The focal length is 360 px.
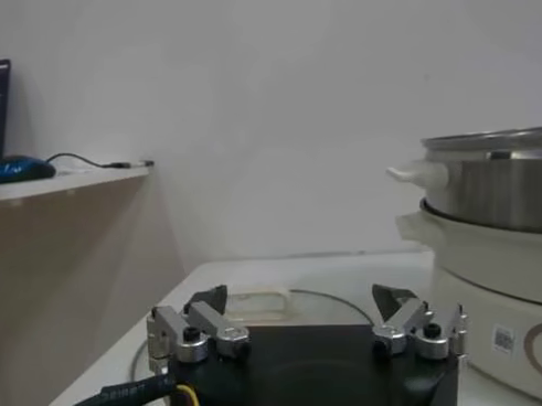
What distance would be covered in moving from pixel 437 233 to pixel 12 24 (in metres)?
0.929

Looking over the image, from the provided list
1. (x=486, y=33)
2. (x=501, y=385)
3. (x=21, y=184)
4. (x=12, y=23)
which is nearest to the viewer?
(x=501, y=385)

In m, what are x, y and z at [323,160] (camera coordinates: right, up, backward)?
(0.104, 0.083, -0.712)

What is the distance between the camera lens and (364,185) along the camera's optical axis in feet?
2.314

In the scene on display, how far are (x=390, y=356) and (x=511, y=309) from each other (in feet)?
0.646

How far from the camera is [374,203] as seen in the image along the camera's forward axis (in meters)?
0.706

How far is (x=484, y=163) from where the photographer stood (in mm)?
283

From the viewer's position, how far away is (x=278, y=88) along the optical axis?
0.708 meters

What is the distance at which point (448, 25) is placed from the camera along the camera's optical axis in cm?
63.7

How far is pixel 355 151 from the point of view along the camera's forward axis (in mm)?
699

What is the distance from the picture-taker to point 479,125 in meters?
0.653

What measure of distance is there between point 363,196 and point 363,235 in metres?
0.077

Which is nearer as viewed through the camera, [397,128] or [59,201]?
[397,128]

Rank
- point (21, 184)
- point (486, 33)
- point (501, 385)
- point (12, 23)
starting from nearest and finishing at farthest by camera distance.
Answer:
point (501, 385) < point (21, 184) < point (486, 33) < point (12, 23)

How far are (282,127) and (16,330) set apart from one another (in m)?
0.807

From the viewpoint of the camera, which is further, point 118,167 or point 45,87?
point 45,87

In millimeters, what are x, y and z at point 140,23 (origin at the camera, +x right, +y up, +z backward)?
(-262, 360, -735)

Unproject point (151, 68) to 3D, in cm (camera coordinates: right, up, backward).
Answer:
(-24.3, 27.3, -74.5)

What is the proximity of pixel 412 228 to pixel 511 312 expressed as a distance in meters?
0.121

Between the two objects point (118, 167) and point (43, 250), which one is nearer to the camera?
point (118, 167)

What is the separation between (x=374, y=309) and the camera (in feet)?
1.595

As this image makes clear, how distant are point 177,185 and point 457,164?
0.586 m

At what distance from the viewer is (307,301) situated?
0.523m
